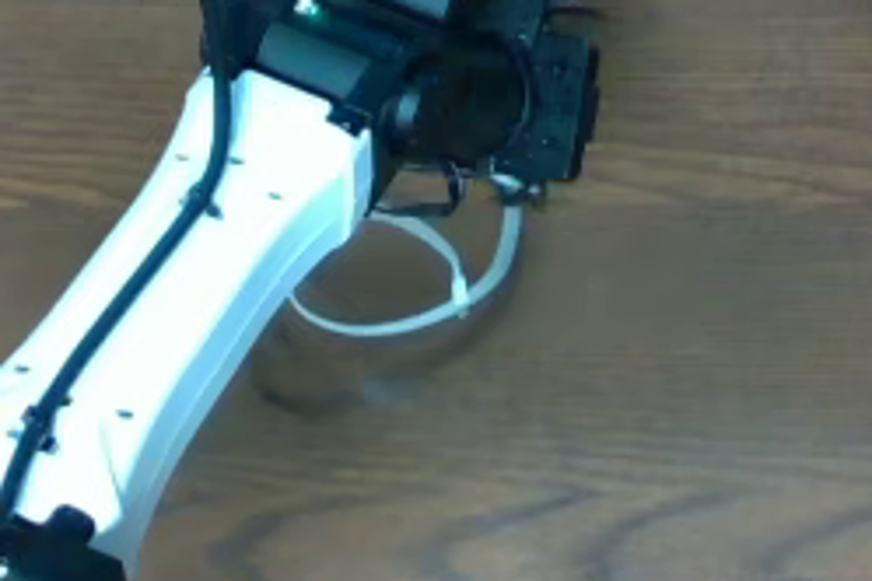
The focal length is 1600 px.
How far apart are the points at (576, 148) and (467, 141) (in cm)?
5.3
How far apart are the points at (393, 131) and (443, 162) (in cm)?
17.1
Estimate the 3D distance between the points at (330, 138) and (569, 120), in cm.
19.9
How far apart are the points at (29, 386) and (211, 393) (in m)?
0.065
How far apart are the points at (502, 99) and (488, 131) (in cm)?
1.5
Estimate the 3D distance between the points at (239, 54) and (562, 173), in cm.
20.2
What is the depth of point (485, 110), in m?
0.671
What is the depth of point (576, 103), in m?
0.702
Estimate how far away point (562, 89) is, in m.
0.705
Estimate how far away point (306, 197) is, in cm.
52.1
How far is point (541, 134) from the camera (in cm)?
71.0
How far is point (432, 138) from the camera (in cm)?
59.5
